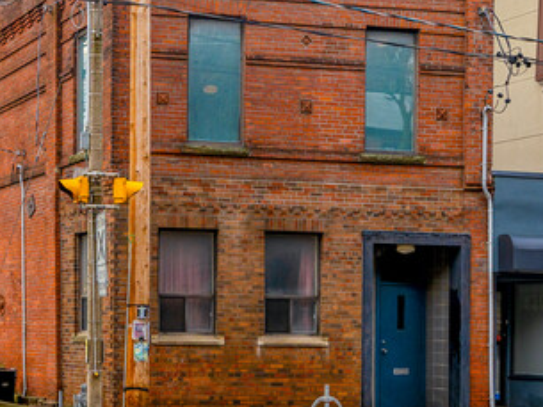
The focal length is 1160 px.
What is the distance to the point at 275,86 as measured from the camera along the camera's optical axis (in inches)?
735

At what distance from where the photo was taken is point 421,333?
20334 mm

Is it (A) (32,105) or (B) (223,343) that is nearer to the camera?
(B) (223,343)

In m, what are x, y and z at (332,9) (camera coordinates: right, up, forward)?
(0.99, 3.16, 18.95)

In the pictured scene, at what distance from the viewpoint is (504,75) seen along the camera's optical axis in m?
29.0

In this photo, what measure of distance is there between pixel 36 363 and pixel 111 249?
165 inches

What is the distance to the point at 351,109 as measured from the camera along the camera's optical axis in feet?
62.5

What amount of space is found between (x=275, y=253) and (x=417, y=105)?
3.42 m

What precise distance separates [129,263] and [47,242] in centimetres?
380

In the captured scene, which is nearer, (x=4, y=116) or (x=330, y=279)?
(x=330, y=279)

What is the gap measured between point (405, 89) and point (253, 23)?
9.20ft

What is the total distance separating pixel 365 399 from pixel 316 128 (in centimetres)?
438

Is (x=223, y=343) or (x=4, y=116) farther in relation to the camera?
(x=4, y=116)

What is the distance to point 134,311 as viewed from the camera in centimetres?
1553

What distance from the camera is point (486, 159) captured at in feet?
64.4

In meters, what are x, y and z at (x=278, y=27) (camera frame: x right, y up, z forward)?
(0.12, 2.84, 18.69)

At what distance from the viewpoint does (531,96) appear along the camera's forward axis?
94.0 ft

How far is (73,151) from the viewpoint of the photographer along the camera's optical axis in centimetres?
1975

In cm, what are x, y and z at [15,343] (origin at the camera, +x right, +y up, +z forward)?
(-490, -270, 2205)

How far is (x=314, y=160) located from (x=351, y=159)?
0.63 m

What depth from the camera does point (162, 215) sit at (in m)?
17.9
